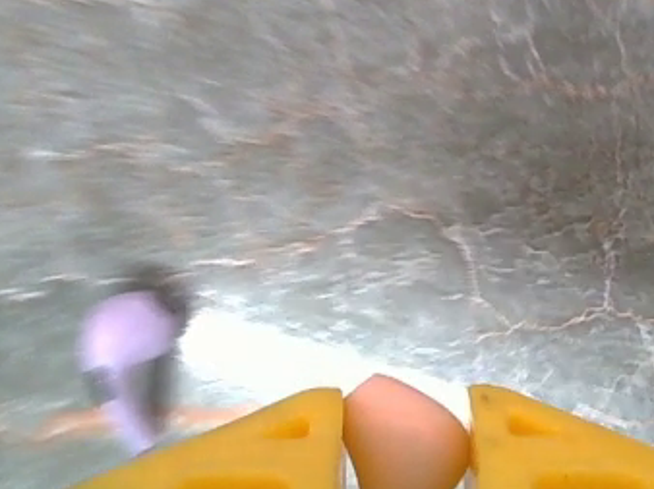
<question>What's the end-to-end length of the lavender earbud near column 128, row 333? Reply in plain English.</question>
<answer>About 2.6 cm, I think.</answer>
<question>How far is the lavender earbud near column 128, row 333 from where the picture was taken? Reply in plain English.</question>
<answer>It's about 14.2 cm away.</answer>
